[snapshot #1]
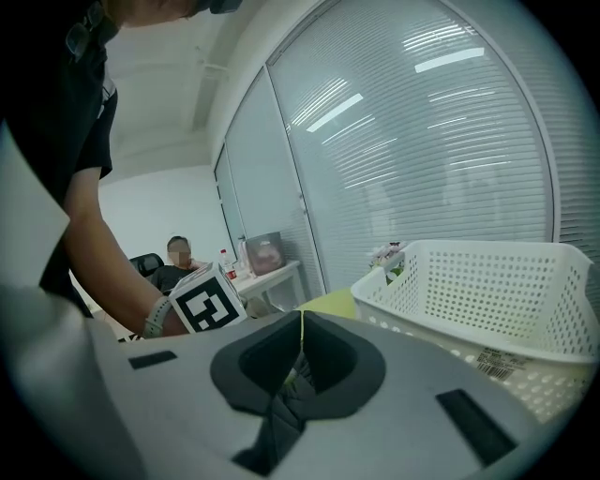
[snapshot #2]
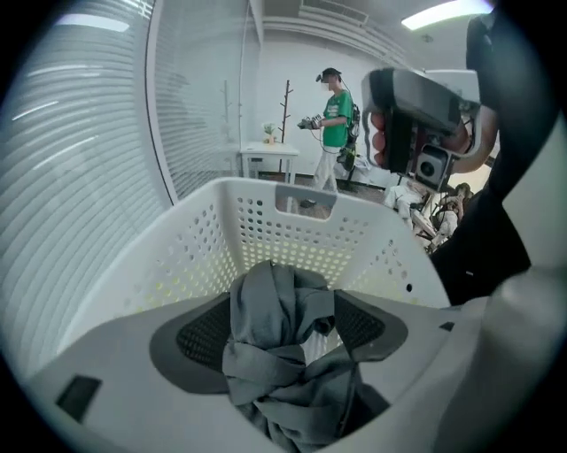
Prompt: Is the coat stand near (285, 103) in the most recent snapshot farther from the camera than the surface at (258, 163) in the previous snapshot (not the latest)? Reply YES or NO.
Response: YES

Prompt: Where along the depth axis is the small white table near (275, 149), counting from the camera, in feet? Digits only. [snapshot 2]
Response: 4.1

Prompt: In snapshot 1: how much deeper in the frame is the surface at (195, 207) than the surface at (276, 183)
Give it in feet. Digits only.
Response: 3.5

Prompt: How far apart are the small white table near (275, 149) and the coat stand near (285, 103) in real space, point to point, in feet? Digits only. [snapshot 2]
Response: 3.9

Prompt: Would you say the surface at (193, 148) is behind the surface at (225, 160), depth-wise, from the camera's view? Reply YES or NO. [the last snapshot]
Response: NO

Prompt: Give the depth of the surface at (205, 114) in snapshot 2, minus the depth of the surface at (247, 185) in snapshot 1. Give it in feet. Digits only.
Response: -2.6

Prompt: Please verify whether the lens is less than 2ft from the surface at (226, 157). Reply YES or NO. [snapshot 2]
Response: NO

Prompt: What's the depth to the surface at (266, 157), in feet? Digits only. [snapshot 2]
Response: 4.0

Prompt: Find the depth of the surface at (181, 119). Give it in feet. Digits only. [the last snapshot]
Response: 1.2

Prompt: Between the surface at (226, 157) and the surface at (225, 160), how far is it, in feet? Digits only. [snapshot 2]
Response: 0.1

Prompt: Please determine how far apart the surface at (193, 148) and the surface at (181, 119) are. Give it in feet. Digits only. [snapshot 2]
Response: 0.5

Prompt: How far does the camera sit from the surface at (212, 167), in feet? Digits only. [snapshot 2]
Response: 2.3

